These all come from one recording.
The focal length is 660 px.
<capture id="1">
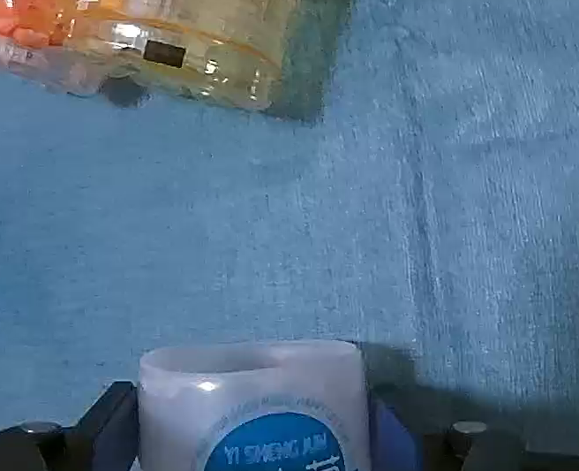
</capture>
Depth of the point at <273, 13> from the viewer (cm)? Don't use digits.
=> sixteen centimetres
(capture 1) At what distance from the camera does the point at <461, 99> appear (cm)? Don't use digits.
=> seventeen centimetres
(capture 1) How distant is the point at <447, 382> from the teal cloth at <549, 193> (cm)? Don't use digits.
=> six centimetres
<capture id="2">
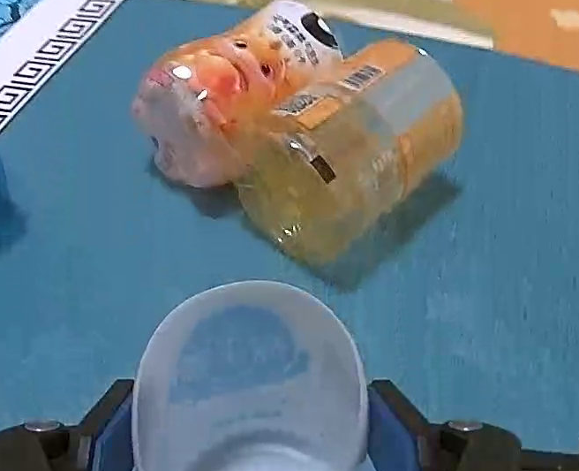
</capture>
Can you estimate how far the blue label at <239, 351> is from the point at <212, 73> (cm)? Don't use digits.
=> fourteen centimetres
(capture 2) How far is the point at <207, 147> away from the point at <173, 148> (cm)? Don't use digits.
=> two centimetres
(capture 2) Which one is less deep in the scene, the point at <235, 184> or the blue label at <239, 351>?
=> the blue label at <239, 351>
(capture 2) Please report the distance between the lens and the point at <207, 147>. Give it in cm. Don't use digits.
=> twenty-six centimetres
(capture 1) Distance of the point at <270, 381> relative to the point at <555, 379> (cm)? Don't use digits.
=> eight centimetres
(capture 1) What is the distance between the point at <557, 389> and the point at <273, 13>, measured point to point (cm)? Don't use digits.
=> twelve centimetres
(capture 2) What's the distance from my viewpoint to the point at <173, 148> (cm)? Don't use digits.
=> twenty-seven centimetres
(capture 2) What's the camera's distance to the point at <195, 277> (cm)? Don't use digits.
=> twenty-six centimetres
